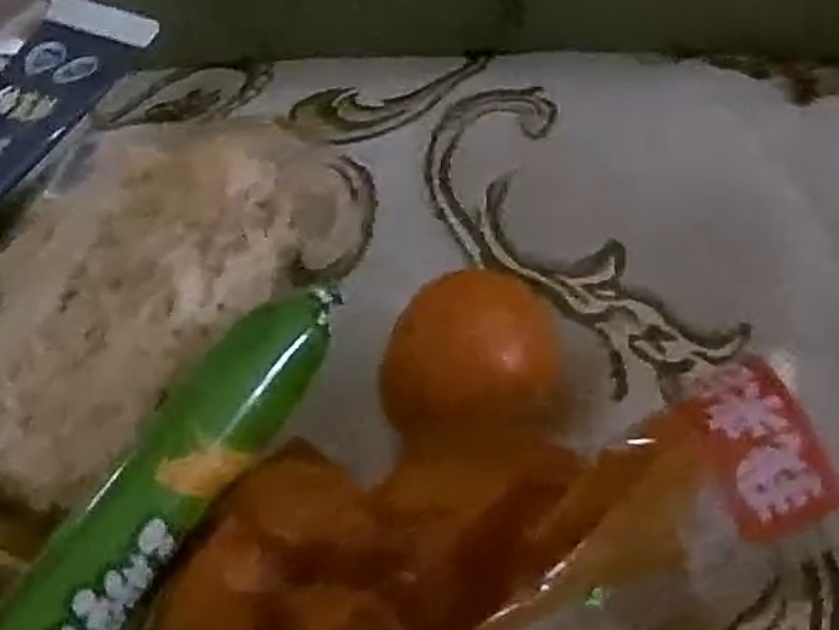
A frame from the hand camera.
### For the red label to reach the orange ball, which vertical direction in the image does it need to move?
up

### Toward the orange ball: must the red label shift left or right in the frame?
left

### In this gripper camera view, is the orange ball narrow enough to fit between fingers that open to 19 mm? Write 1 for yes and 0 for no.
0

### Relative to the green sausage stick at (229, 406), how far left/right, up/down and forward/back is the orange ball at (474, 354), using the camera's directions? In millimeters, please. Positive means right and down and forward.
[42, -9, -2]

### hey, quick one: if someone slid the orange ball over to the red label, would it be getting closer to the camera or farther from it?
closer

